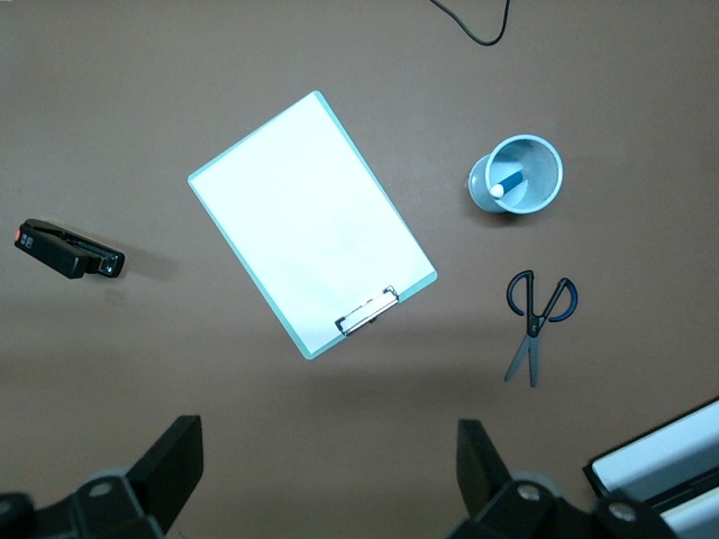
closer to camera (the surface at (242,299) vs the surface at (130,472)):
The surface at (130,472).
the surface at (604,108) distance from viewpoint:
58.3 cm.
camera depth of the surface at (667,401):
60.6 cm.
